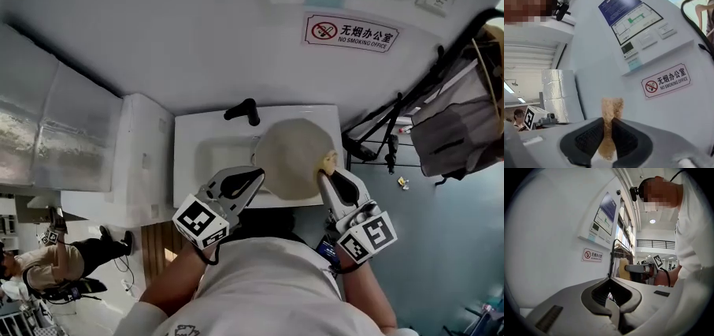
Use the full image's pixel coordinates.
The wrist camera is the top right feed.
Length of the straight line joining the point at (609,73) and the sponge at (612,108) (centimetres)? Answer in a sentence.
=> From the point at (609,73) to the sponge at (612,108) it is 43.3 cm.
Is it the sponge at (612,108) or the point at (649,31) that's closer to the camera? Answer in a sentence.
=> Comparing the sponge at (612,108) with the point at (649,31), the nearer to the camera is the sponge at (612,108).
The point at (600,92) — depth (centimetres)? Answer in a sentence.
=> The point at (600,92) lies at roughly 59.3 cm from the camera.
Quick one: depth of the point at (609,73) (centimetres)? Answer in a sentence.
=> From where the picture was taken, the point at (609,73) is about 52.9 cm away.
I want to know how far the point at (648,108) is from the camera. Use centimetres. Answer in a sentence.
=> The range from the camera to the point at (648,108) is 35.8 cm.
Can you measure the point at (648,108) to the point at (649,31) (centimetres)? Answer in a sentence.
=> The straight-line distance between the point at (648,108) and the point at (649,31) is 42.5 cm.
